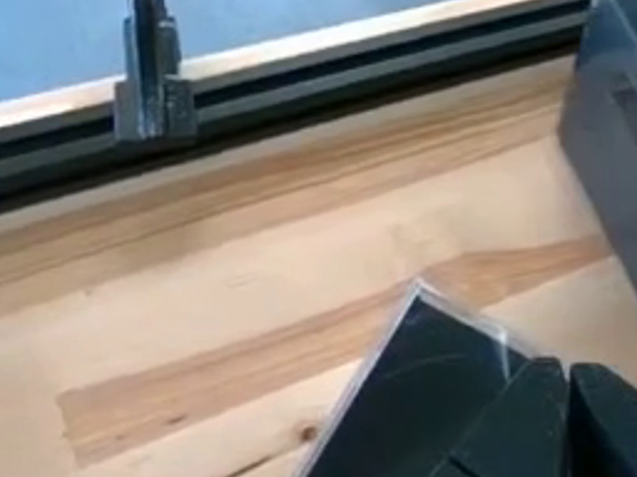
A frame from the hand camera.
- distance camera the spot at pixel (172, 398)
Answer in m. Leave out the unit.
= 0.270
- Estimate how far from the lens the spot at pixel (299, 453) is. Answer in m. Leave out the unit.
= 0.262
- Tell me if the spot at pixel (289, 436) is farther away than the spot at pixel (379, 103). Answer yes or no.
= no
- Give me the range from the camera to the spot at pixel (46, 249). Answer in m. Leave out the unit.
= 0.297
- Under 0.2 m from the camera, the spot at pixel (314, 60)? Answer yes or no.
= no
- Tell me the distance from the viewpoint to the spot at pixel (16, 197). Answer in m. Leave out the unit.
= 0.307
